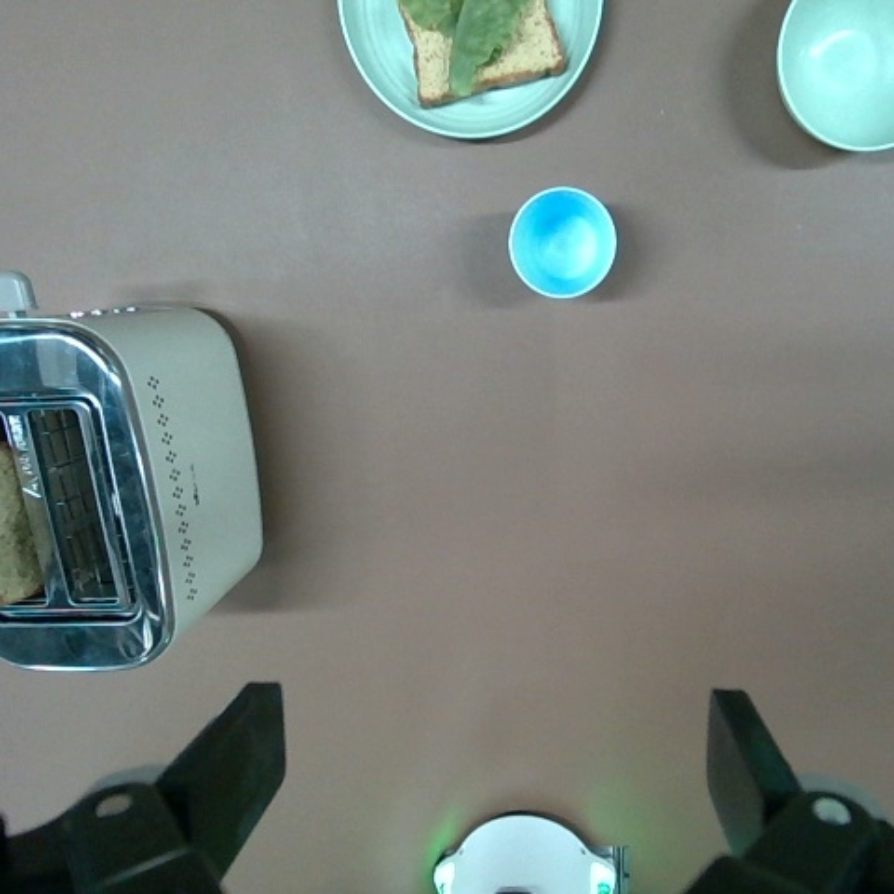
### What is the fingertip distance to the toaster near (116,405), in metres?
I estimate 0.409 metres.

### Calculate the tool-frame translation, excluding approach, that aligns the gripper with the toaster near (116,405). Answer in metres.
You'd move 0.265 metres to the left and 0.068 metres up.

